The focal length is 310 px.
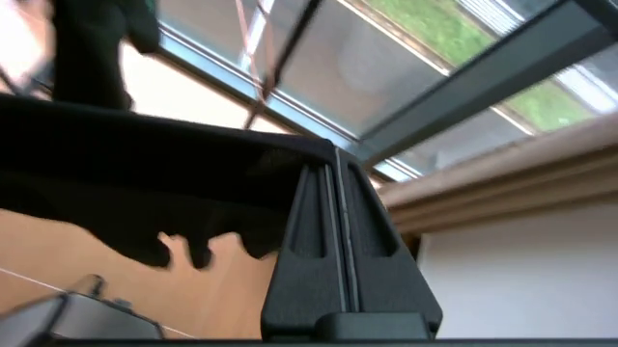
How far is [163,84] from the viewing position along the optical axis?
1363 millimetres

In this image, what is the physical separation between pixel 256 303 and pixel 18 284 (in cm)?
79.9

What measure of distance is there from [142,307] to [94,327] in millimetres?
299

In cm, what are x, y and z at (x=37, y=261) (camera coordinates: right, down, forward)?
(-90.9, 29.1, 103.5)

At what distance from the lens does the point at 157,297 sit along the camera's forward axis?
114.7 cm

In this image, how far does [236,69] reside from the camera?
4.894ft

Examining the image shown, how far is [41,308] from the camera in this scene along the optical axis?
31.66 inches

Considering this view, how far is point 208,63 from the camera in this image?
1434mm

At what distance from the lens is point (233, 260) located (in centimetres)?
128.4

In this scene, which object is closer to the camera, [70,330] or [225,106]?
[70,330]

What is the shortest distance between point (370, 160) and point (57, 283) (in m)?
1.29

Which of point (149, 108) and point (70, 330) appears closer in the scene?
point (70, 330)

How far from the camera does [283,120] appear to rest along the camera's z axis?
154.9 centimetres

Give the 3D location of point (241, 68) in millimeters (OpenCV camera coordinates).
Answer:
(-316, -516, 1504)

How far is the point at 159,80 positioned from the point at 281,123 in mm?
580

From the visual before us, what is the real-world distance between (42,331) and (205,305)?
0.51m

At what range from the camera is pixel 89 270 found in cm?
108.7

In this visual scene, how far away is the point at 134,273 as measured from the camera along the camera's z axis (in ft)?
3.73

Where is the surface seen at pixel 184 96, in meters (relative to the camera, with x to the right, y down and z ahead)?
(-0.545, -0.351, 1.386)

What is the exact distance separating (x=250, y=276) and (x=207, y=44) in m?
1.08

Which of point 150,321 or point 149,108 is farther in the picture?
point 149,108
